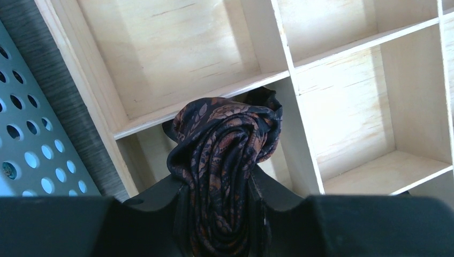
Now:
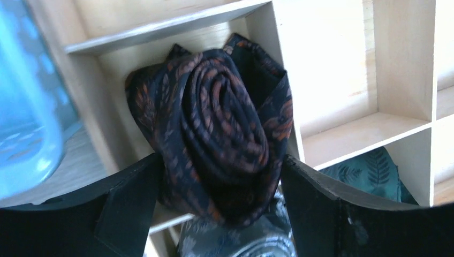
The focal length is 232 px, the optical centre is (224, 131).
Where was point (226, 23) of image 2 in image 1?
hidden
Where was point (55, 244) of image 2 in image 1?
on the gripper
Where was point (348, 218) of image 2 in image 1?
on the gripper
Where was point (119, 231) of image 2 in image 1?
on the gripper
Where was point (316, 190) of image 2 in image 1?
on the gripper
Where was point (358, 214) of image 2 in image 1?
on the gripper
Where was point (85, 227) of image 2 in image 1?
on the gripper
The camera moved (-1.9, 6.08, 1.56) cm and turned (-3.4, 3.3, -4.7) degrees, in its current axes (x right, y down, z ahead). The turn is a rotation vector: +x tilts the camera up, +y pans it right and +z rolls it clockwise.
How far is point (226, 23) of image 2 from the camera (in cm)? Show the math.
In image 1: hidden, so can't triangulate
Estimated depth ~ 16.0 cm
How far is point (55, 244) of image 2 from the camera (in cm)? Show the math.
In image 1: it moves with the camera, so can't triangulate
Estimated depth ~ 5.8 cm
